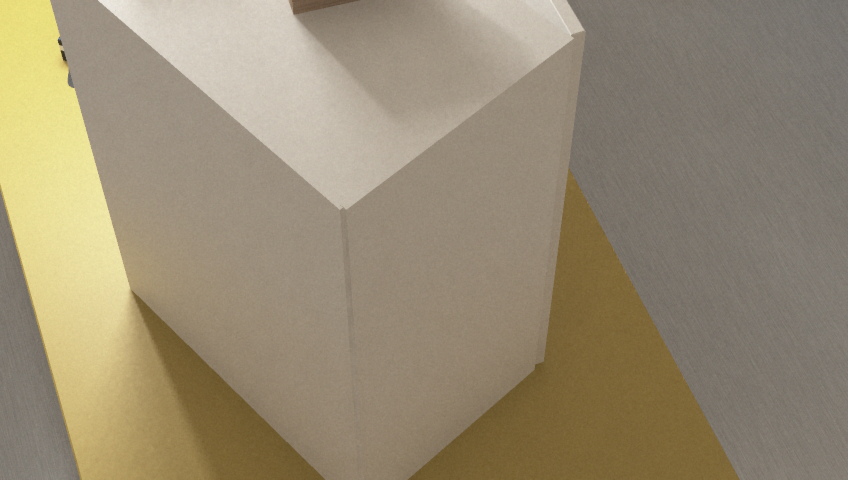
Camera distance of point (x=402, y=441)? Tell me briefly.
Answer:
5.3 ft from the camera.
Camera distance of point (x=522, y=352)? Tell me briefly.
Answer:
5.6 ft from the camera.
Camera distance of point (x=446, y=420)? Tell me briefly.
Answer:
5.4 ft from the camera.
Camera distance of point (x=268, y=450)? Tell me briefly.
Answer:
5.6 ft from the camera.
Camera distance of point (x=321, y=340)? Tell me briefly.
Answer:
4.7 ft from the camera.
Camera distance of point (x=821, y=350)? Tell me briefly.
Answer:
8.7 ft from the camera.
How far is point (x=165, y=267) from where the picture was taken? Tell me briefly.
Answer:
Depth: 5.5 ft.
How far from point (x=268, y=450) is point (x=165, y=267)? Tell me briefly.
Answer:
Straight line: 0.8 ft.
